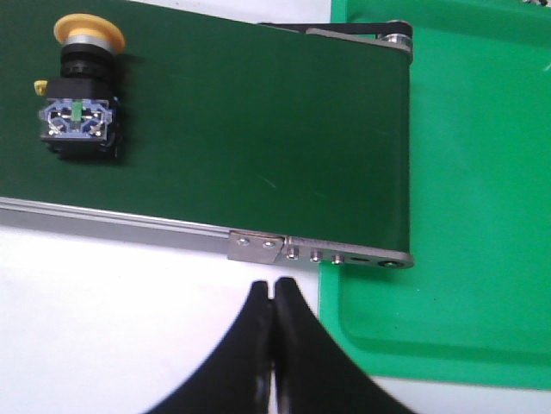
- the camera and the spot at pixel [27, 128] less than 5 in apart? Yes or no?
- No.
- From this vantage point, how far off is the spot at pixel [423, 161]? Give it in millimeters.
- Approximately 358 mm.
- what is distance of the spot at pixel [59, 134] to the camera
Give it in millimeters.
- Approximately 228 mm.
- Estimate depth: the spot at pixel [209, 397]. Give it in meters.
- Approximately 0.064 m.
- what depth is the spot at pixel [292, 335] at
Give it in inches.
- Approximately 3.3 in.
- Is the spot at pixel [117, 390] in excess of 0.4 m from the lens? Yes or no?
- No.
